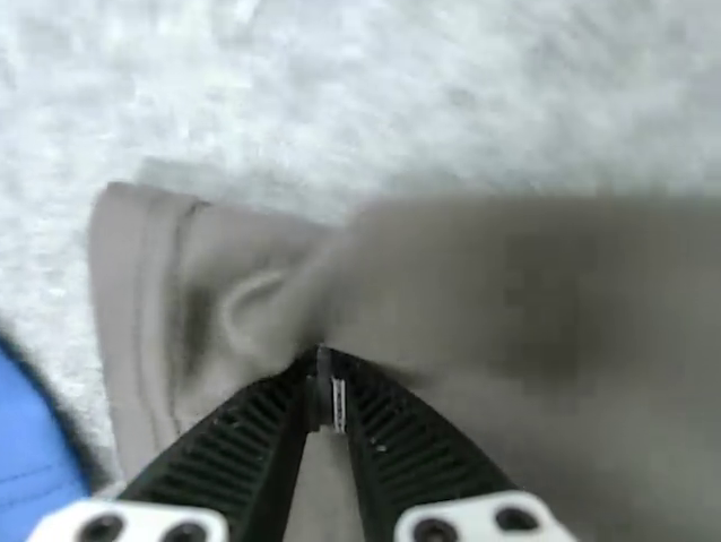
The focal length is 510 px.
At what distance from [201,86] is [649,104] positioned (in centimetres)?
8.4

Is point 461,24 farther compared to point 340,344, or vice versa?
point 340,344

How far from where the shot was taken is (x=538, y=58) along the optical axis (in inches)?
3.73

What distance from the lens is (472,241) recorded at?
10.3 centimetres

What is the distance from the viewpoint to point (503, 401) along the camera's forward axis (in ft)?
0.375

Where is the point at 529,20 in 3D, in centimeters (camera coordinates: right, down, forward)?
(3.0, -4.5, 9.2)

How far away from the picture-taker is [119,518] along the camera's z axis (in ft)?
0.238

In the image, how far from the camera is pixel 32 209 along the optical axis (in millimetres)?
105

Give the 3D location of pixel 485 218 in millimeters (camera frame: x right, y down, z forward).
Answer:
(25, -10, 102)

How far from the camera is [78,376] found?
4.76 inches

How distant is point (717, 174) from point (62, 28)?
128mm

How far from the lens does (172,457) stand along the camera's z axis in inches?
3.50

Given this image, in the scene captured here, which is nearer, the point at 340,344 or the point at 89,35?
the point at 89,35

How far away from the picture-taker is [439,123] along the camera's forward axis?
99 millimetres

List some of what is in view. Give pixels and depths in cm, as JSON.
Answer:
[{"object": "olive shirt", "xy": [530, 327], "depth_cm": 10.9}]

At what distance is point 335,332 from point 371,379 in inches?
0.53

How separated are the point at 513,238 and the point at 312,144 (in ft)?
0.144
